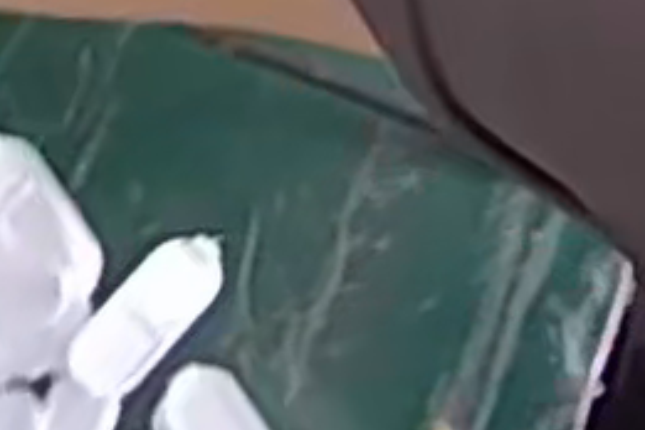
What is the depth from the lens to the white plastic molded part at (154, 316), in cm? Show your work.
Edge pixels: (217, 240), (82, 387)
Actual span across the line of sight ≈ 5.3 cm
Span in pixels = sqrt((217 - 82)^2 + (387 - 240)^2) = 200 px
Focal length ≈ 1730 px
Distance = focal length * actual span / span in pixels = 1730 * 5.3 / 200 = 45.8 cm
